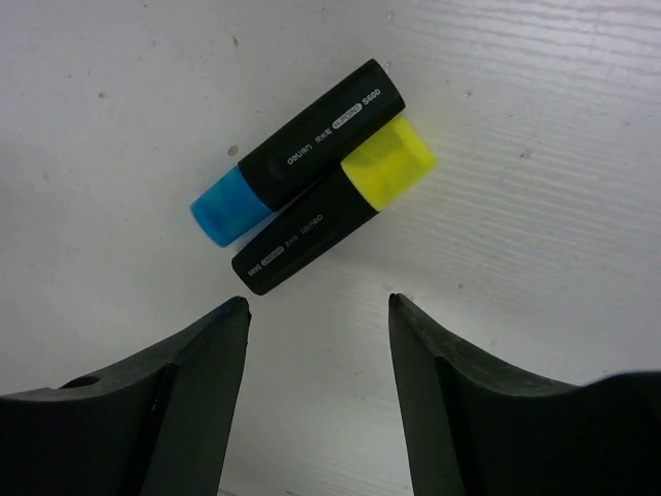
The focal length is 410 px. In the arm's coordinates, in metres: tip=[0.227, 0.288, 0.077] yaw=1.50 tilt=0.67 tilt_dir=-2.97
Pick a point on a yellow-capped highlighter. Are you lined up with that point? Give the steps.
Yellow-capped highlighter: at (331, 212)
Going straight down, the gripper lands at: (341, 268)
Error right in the image ≈ -0.002 m
Error up in the image ≈ 0.029 m
Image right, in the arm's axes = (cos(yaw), sin(yaw)) = (cos(1.50), sin(1.50)) = (0.071, 0.997)
Image up, in the arm's axes = (-sin(yaw), cos(yaw)) = (-0.997, 0.071)
Move = error right · image right + error up · image up = -0.002 · (0.071, 0.997) + 0.029 · (-0.997, 0.071) = (-0.029, 0.000) m
Target = tip + move = (0.227, 0.288) + (-0.029, 0.000) = (0.198, 0.288) m
Length of the move = √((-0.029)² + 0.000²) = 0.029 m
Lined up (within 0.02 m)? 0.029 ≥ 0.02, so no
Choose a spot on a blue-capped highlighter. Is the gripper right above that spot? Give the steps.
Blue-capped highlighter: at (300, 155)
Going straight down, the gripper lands at: (341, 268)
Error right in the image ≈ -0.014 m
Error up in the image ≈ 0.053 m
Image right, in the arm's axes = (cos(yaw), sin(yaw)) = (cos(1.50), sin(1.50)) = (0.071, 0.997)
Image up, in the arm's axes = (-sin(yaw), cos(yaw)) = (-0.997, 0.071)
Move = error right · image right + error up · image up = -0.014 · (0.071, 0.997) + 0.053 · (-0.997, 0.071) = (-0.054, -0.010) m
Target = tip + move = (0.227, 0.288) + (-0.054, -0.010) = (0.173, 0.278) m
Length of the move = √((-0.054)² + (-0.010)²) = 0.055 m
Lined up (within 0.02 m)? 0.055 ≥ 0.02, so no
